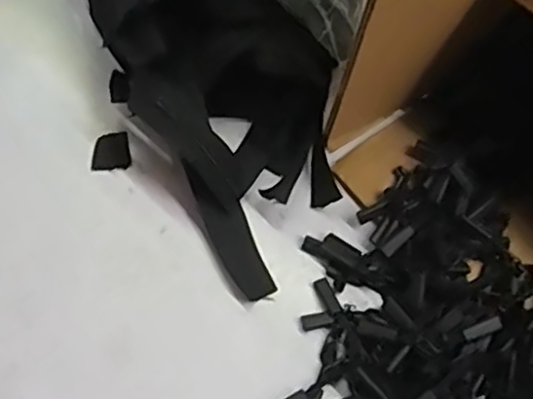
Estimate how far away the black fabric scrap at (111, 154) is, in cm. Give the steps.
Opposite edges: (91, 158), (132, 158)
True size ≈ 2.7 cm
Size in the image = 132 - 91 = 41 px
Focal length ≈ 660 px
Distance = focal length * true size / size in the image = 660 * 2.7 / 41 = 43.5 cm
